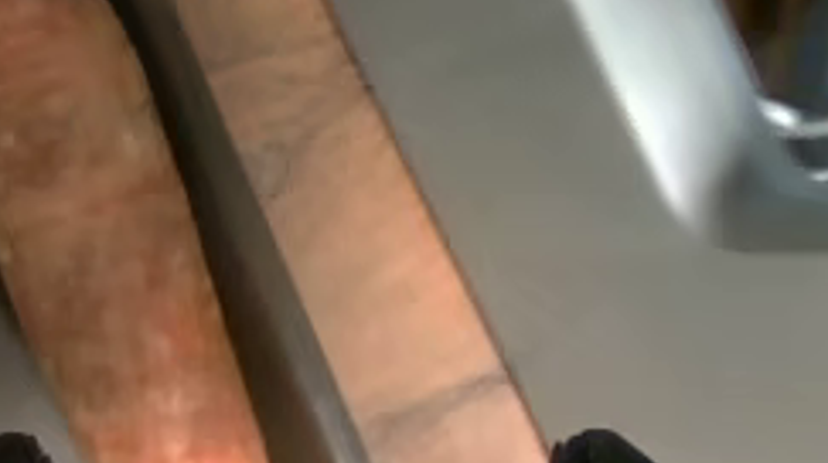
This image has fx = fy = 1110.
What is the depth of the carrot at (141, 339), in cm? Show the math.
Actual size ≈ 2.3 cm
Endpoints: (45, 375), (215, 313)
Size in the image = √((215 - 45)² + (375 - 313)²) = 181 px
Distance from the camera = focal length × actual size / size in the image = 1110 × 2.3 / 181 = 14.1 cm
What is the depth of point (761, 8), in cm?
20.5
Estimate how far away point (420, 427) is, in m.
0.18
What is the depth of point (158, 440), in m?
0.14
